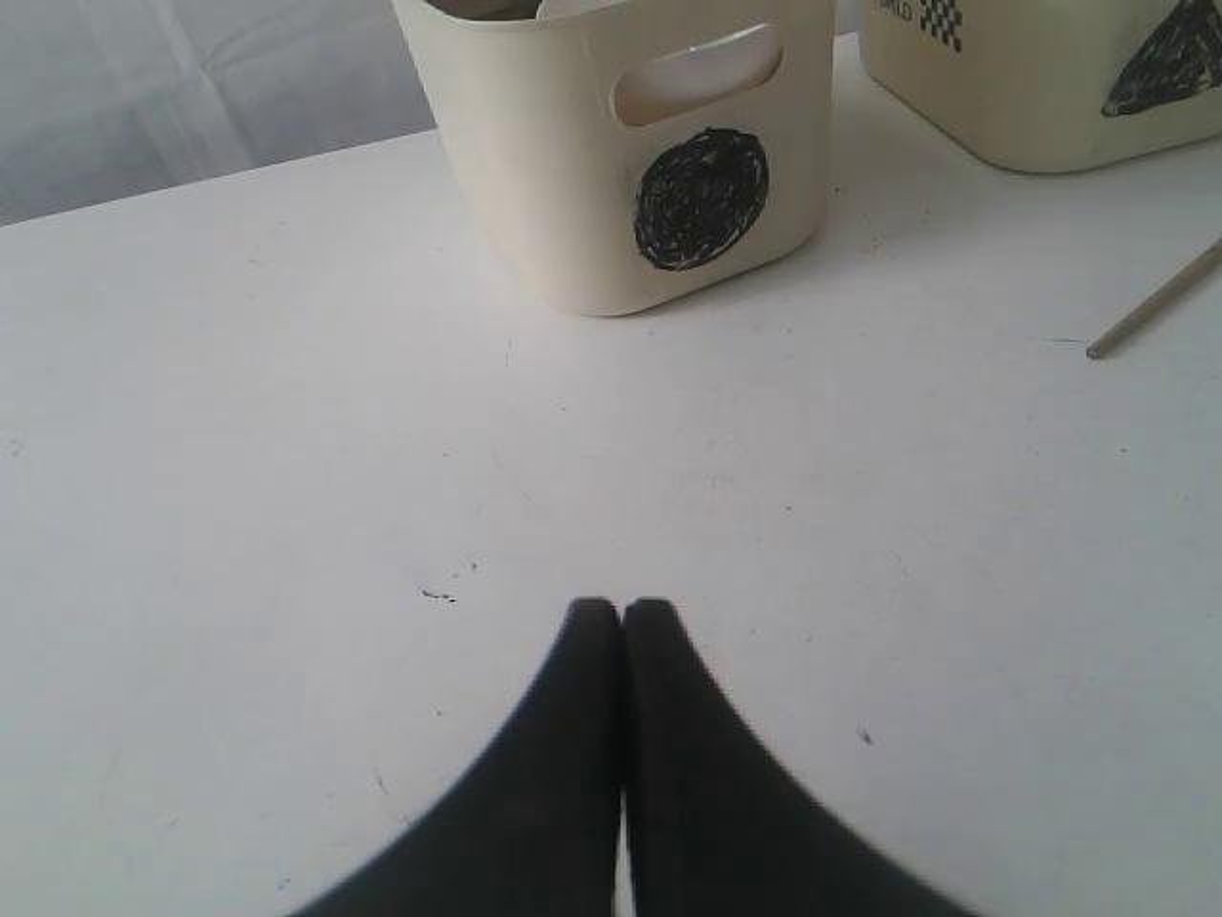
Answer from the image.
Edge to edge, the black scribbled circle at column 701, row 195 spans 6.9cm.
